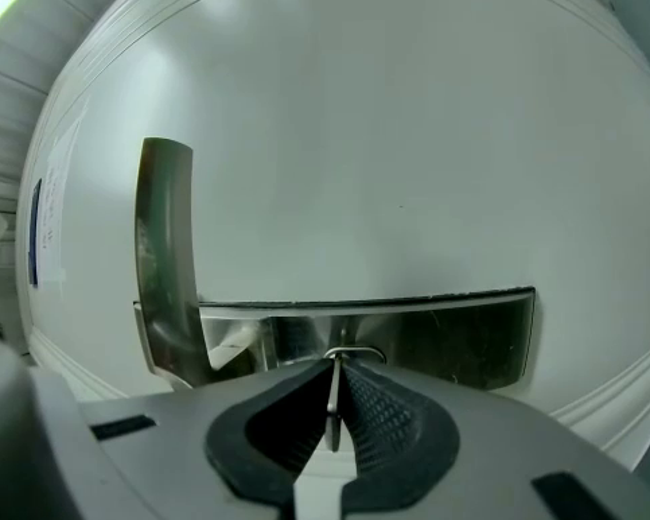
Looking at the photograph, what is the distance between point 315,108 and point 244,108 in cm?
5.8

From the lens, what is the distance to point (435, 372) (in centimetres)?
10.5

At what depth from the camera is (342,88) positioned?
118 millimetres

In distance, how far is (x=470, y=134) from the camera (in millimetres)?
102

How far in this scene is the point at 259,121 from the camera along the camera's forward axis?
12.9cm

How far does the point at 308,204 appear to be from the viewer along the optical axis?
123 millimetres

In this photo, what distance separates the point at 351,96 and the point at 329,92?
0.017 metres

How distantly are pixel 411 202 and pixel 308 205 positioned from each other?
6.2 cm

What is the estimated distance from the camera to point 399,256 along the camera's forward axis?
0.113 m

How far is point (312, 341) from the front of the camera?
11.7 cm

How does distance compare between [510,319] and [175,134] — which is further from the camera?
[175,134]

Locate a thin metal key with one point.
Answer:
(333,399)

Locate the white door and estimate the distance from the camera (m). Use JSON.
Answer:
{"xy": [421, 127], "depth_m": 0.109}

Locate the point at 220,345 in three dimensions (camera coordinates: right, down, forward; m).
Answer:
(-0.069, 0.055, 0.120)

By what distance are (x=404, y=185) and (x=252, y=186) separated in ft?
0.320

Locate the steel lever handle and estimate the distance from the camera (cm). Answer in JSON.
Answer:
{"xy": [166, 255], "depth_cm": 7.2}

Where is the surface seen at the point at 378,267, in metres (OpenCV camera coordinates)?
(0.031, 0.004, 0.116)

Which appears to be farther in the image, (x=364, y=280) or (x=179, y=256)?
(x=364, y=280)

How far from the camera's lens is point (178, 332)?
7.3cm

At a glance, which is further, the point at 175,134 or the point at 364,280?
the point at 175,134
